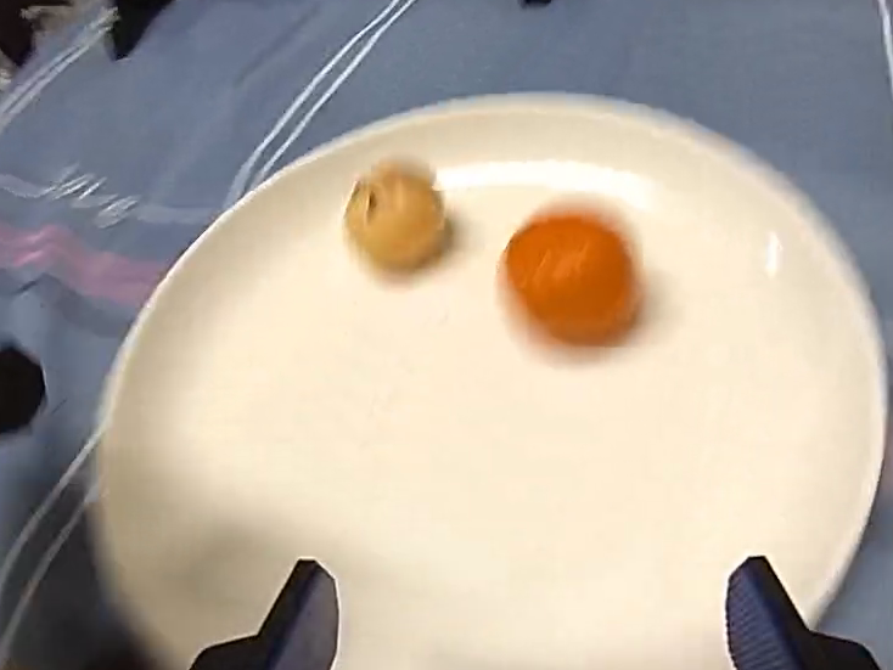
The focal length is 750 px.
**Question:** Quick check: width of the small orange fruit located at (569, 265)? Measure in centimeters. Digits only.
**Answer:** 3.9

